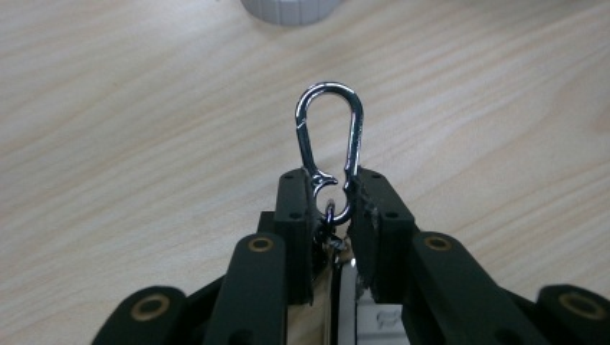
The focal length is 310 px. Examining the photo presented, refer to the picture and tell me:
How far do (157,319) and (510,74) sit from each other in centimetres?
17.3

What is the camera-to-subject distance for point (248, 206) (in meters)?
0.132

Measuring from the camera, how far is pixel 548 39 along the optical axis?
0.155 m

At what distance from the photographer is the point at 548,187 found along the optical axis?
0.130m

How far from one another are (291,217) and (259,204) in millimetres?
55

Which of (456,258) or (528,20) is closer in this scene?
(456,258)

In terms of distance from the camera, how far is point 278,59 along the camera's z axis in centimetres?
15.6

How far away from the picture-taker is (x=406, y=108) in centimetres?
14.5

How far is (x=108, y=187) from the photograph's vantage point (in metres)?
0.136

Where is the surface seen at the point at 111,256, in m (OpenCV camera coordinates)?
(-0.079, 0.034, 0.126)

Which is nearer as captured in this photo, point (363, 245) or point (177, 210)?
point (363, 245)

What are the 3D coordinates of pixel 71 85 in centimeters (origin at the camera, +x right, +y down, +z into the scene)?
(-11.7, -4.4, 15.6)

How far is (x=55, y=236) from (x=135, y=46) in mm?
100

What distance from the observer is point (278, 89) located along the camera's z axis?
15.0 centimetres

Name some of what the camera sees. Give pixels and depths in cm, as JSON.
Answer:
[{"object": "silver carabiner", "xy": [328, 141], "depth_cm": 14.0}]

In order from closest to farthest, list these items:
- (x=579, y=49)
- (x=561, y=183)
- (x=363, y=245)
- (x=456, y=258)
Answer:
1. (x=456, y=258)
2. (x=363, y=245)
3. (x=561, y=183)
4. (x=579, y=49)

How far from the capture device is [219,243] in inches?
4.99

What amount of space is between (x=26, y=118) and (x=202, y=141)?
0.292ft
